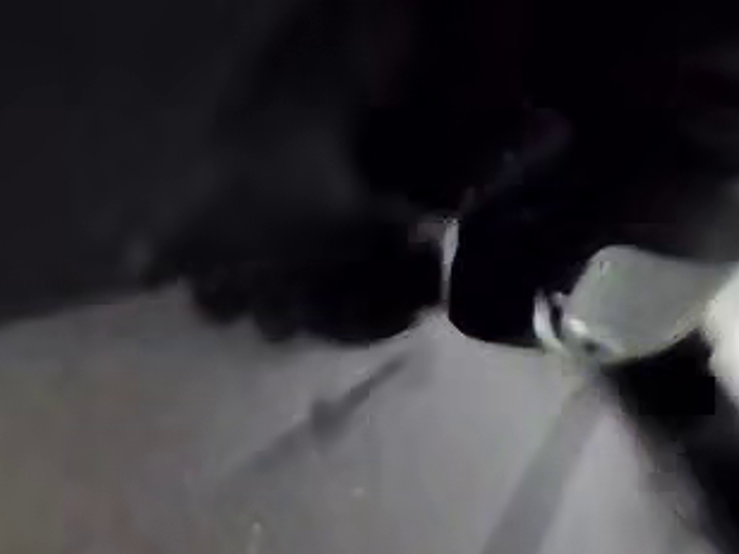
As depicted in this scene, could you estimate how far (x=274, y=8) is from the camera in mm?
92

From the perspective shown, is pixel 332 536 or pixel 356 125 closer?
pixel 332 536

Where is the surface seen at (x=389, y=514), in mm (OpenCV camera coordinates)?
(4, 41, 124)

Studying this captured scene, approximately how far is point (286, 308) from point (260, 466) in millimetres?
33

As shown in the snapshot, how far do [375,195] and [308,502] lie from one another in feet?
0.194

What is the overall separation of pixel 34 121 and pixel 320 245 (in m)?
0.066

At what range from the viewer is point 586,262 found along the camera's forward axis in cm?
13.3

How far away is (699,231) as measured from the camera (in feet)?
0.394

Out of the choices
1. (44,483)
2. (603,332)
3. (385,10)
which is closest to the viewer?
(44,483)

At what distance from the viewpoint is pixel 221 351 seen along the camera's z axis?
0.112 metres

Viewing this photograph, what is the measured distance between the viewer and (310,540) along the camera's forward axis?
0.106 m

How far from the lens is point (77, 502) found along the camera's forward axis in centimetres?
8.0

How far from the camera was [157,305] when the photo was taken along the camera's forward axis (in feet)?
0.348

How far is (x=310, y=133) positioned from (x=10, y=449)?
6.4 centimetres

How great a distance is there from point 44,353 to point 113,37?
0.126 ft

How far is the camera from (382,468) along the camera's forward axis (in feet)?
0.422

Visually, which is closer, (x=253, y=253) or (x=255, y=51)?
(x=255, y=51)

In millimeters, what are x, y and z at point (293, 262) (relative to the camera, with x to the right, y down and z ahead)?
(-14, -3, 137)

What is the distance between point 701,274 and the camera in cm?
13.4

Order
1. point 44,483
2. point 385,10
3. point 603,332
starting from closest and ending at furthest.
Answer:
point 44,483, point 385,10, point 603,332

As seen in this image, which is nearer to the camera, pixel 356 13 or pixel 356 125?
pixel 356 13

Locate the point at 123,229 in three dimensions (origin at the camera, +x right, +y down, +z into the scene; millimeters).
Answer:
(-34, -7, 98)

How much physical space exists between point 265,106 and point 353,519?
6.6 cm
